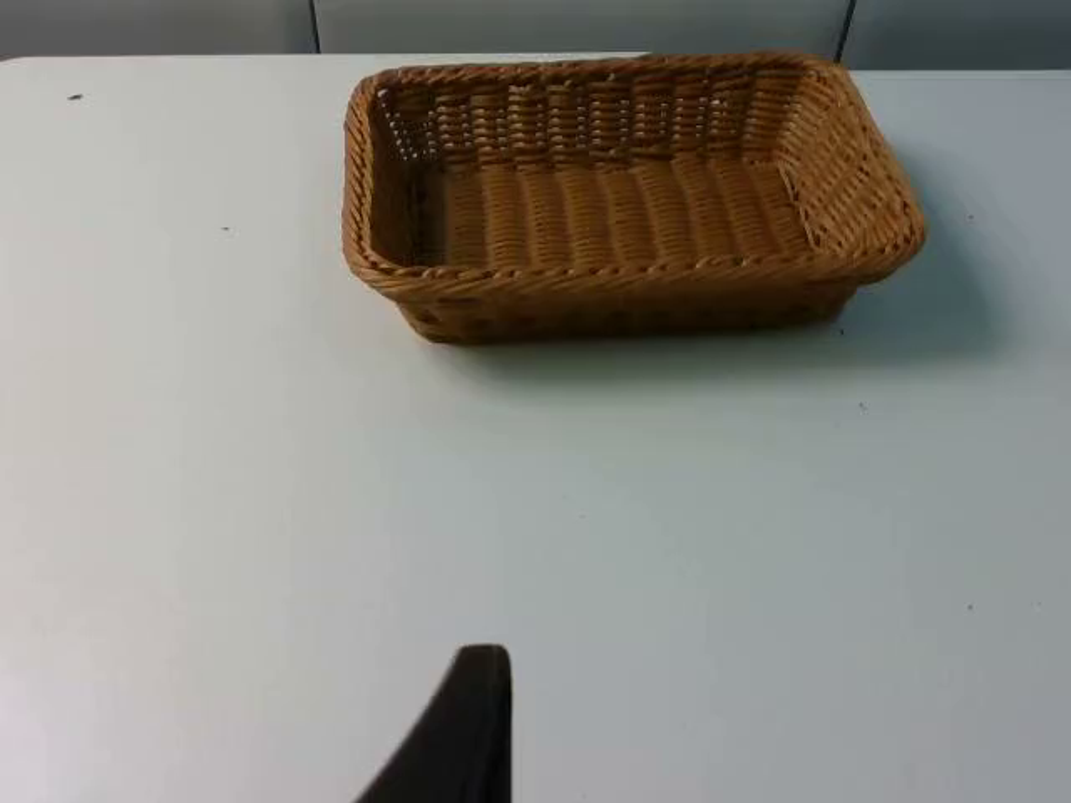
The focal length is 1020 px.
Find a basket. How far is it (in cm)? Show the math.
Position in the image: (620, 276)
Edges: (342, 209), (912, 187)
Apparent size = sqrt((912 - 342)^2 + (209 - 187)^2) = 570 px
True size: about 29.7 cm
Distance = focal length * true size / apparent size = 1020 * 29.7 / 570 = 53.1 cm
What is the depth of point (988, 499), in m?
0.496
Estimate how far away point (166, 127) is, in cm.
68.9
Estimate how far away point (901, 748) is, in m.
0.415
